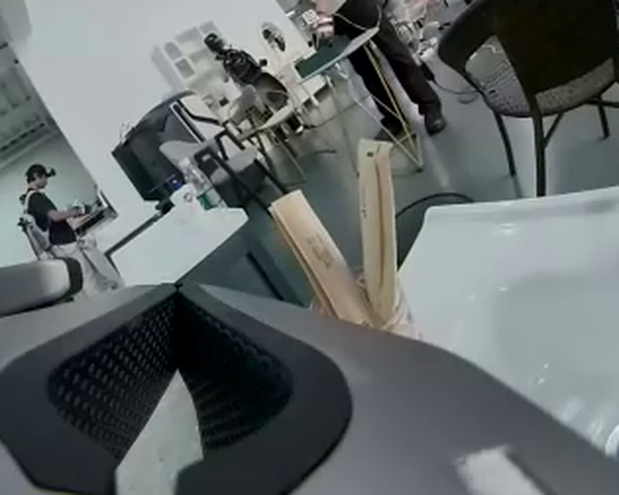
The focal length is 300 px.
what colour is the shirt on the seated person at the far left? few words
Black
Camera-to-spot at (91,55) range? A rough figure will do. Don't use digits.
One hundred eighty-four centimetres.
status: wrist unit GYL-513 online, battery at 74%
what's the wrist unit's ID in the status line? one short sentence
The wrist unit's ID is GYL-513.
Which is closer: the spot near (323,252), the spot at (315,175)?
The spot near (323,252).
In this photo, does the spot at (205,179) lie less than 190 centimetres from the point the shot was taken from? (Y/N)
Y.
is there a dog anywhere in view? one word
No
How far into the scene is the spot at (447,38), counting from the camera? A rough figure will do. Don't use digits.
Fifty-eight centimetres.
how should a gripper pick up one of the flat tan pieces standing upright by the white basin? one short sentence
Pinch it gently across its flat sides near the top and lift it straight up.
